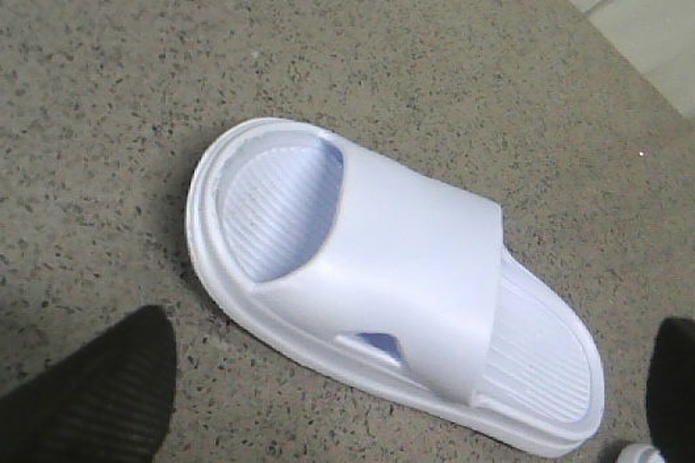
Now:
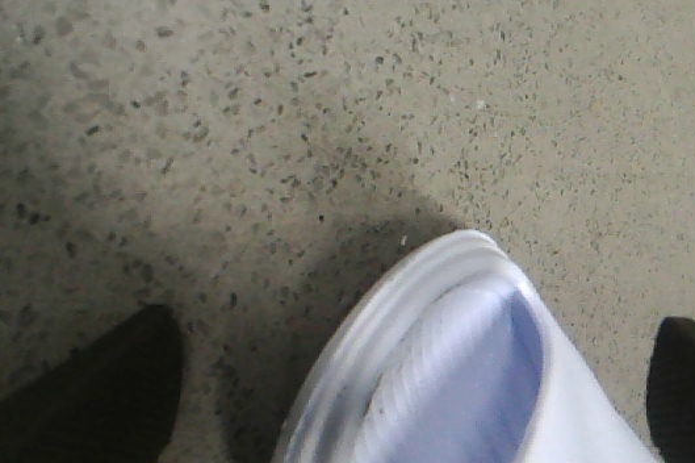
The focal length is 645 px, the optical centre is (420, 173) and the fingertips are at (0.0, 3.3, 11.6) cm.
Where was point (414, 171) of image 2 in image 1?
[225, 108]
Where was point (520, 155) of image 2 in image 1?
[308, 72]
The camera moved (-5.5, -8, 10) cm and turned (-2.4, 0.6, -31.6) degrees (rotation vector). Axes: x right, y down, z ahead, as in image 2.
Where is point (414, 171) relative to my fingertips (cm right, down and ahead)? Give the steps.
Match in image 1: (225, 108)
Lens distortion: small
With the camera's turn undone = (225, 108) rotated by (2.4, -0.6, 31.6) degrees = (287, -14)
Parallax in y = -14 - 171 = -185 px
Pixels from centre = -14 - 173 = -187 px
Depth = (focal length * move down - pixels from centre * move ahead) / parallax = (645 * (-8) - (-187) * 10) / (-185) = (-5160 - (-1870)) / (-185) = -3290 / (-185) = 17.8 cm
Right of the camera = (x - centre x) * depth / focal length = (414 - 420) * 17.8 / 645 = -0.2 cm
Down from the camera = (y - centre y) * depth / focal length = (171 - 173) * 17.8 / 645 = -0.1 cm
From the fingertips = (right, down, depth) - fingertips = (-0.2, -0.1, 17.8) - (0.0, 3.3, 11.6) = (-0.2, -3.4, 6.2) cm
Between the fingers? no
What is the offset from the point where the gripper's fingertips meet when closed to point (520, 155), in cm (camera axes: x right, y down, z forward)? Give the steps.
Match in image 1: (308, 72)
Lens distortion: small
With the camera's turn undone = (308, 72) rotated by (2.4, -0.6, 31.6) degrees = (378, -1)
Parallax in y = -1 - 155 = -156 px
Pixels from centre = -1 - 173 = -174 px
Depth = (focal length * move down - pixels from centre * move ahead) / parallax = (645 * (-8) - (-174) * 10) / (-156) = (-5160 - (-1740)) / (-156) = -3420 / (-156) = 21.9 cm
Right of the camera = (x - centre x) * depth / focal length = (520 - 420) * 21.9 / 645 = 3.4 cm
Down from the camera = (y - centre y) * depth / focal length = (155 - 173) * 21.9 / 645 = -0.6 cm
From the fingertips = (right, down, depth) - fingertips = (3.4, -0.6, 21.9) - (0.0, 3.3, 11.6) = (3.4, -3.9, 10.3) cm
Between the fingers? no
